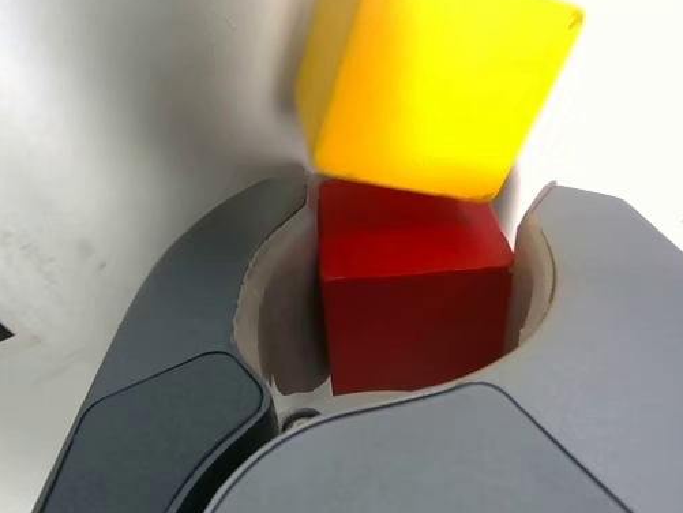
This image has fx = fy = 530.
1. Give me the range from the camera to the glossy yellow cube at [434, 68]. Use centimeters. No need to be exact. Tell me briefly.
About 9 centimeters.
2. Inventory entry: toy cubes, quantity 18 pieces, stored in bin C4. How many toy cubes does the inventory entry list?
The entry lists 18 pieces.
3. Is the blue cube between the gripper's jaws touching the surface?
The cube between the gripper's jaws is red, not blue.
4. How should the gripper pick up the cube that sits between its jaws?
Close gently on its opposite sides
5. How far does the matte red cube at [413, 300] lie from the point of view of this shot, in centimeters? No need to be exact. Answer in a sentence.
The camera is 11 centimeters from the matte red cube at [413, 300].
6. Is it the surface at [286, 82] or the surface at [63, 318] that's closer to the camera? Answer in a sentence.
It's the surface at [286, 82].
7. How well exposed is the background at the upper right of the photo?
Overexposed, almost pure white
